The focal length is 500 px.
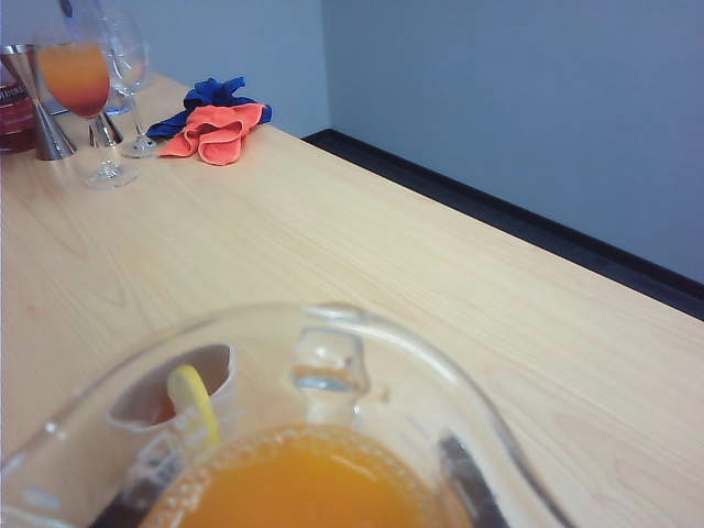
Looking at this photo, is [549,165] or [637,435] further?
[549,165]

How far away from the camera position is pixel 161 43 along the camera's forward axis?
192.7cm

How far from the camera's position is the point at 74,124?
913mm

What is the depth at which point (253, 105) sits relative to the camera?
2.868 ft

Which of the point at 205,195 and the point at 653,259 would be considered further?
the point at 653,259

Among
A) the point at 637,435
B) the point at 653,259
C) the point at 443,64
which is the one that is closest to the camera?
the point at 637,435

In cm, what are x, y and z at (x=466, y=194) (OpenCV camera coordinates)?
(47.7, -30.0, 219.4)

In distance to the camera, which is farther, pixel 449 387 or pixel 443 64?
pixel 443 64

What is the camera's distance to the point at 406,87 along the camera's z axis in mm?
2122

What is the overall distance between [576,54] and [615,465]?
144.1cm

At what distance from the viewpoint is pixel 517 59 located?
1653 mm

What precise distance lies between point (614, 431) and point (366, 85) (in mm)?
2163

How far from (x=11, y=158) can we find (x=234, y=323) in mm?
593

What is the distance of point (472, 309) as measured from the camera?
49.4 centimetres

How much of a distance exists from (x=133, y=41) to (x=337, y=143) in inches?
78.98

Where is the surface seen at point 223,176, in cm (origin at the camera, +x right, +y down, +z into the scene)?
(-19.8, -12.7, 73.9)

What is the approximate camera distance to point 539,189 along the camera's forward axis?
184.2 cm

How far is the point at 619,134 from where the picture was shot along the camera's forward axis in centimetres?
150.5

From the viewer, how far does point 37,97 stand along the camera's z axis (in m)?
0.78

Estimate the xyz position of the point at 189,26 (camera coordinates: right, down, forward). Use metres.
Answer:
(-0.659, -0.921, 1.967)

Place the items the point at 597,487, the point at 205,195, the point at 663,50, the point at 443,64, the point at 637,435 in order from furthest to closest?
the point at 443,64, the point at 663,50, the point at 205,195, the point at 637,435, the point at 597,487

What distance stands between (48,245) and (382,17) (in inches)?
70.88

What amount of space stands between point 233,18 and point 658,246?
5.933 ft
